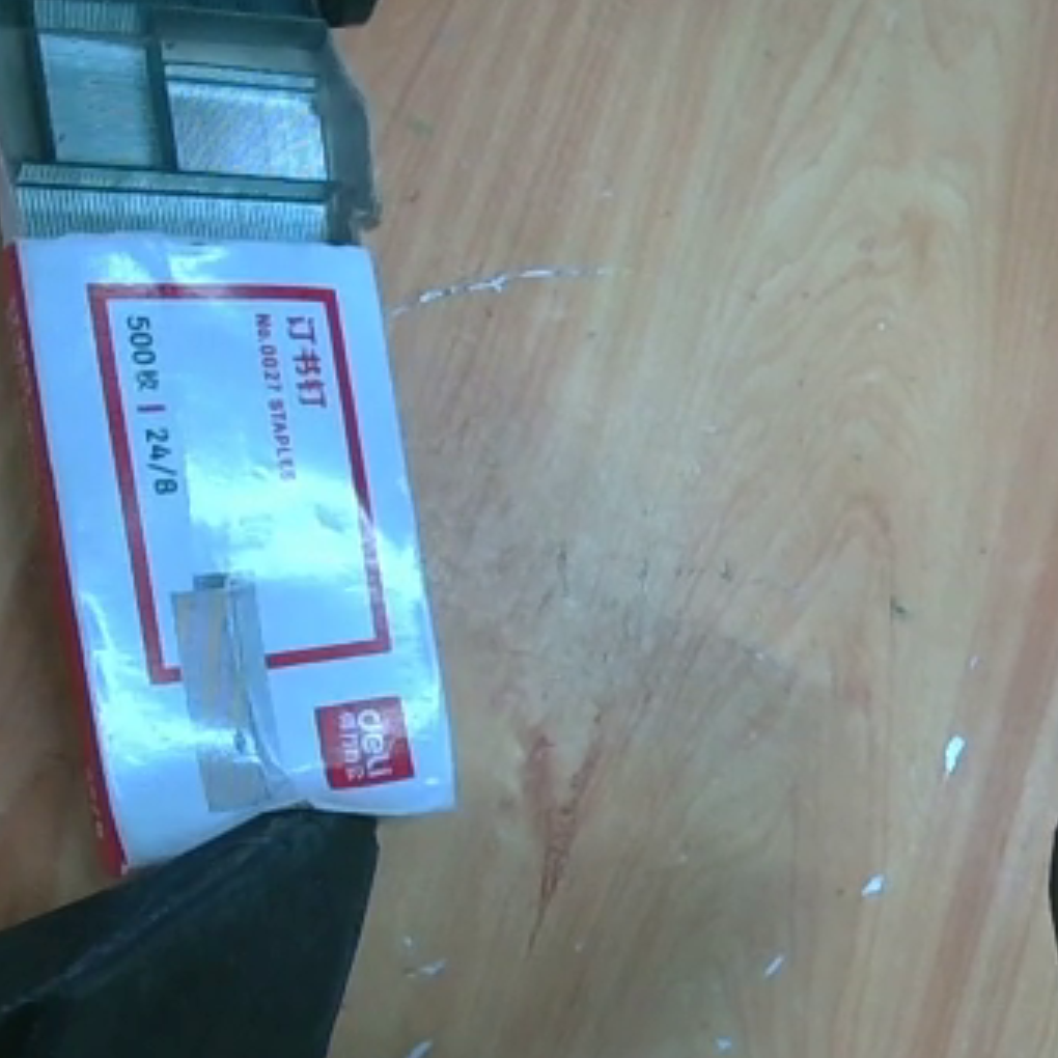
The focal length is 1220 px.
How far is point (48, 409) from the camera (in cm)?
12.6
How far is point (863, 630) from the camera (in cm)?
19.2
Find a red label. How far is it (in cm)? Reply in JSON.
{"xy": [365, 748], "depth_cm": 14.1}
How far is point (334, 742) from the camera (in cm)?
14.0
